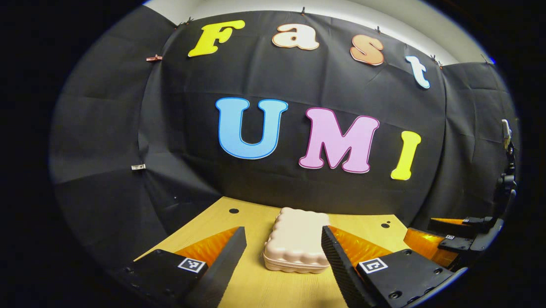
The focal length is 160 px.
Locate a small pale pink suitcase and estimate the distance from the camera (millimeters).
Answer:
[296, 241], 420 millimeters

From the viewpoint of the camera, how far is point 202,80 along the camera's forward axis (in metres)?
0.70

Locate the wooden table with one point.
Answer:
[274,292]

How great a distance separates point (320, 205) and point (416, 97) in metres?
0.94

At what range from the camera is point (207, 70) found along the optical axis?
2.259ft

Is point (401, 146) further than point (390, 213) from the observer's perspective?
No

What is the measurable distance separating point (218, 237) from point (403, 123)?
36.55 inches

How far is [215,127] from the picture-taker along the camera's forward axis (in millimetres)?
764

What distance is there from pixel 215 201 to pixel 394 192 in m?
1.10

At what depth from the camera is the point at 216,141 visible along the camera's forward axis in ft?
2.58

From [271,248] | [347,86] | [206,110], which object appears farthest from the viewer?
[206,110]

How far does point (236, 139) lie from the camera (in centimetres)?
76.0

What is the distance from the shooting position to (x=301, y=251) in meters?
0.37

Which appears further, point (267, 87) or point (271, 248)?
point (267, 87)

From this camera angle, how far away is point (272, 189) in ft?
2.72

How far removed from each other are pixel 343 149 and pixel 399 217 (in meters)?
0.73

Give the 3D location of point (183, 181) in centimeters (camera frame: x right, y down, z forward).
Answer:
(-54.5, 18.3, 84.5)

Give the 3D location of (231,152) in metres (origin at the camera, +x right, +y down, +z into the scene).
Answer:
(-0.209, -0.007, 0.787)

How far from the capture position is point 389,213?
0.76 meters
